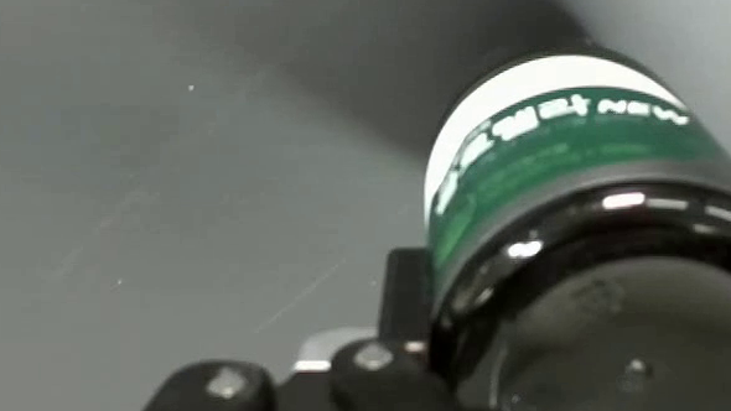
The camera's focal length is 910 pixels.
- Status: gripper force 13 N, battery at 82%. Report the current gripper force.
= 13 N
- Which sits further from the lens, the spot at (385, 287) or the spot at (162, 1)?
= spot at (162, 1)
- I want to know how far the bottle at (575, 133) is from the spot at (307, 97). Answer in inches.
= 5
- is the bottle at (575, 133) nearer to camera compared to the spot at (382, 355)
= no
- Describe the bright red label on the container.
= The label isn't red; it is green and white.
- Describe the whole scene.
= A dark, glossy cylindrical container with a label fills the right side of the view, its round end facing the camera. Black gripper parts with metal screws are at the bottom, beside the container. The rest of the view is a smooth grey surface with faint scratches and a shadow near the top.
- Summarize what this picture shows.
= A dark, shiny bottle or jar with a printed label is seen up close next to black gripper parts, against a plain grey surface.
- Could you estimate how far the spot at (68, 105) is from the camera? Answer in inches.
= 11
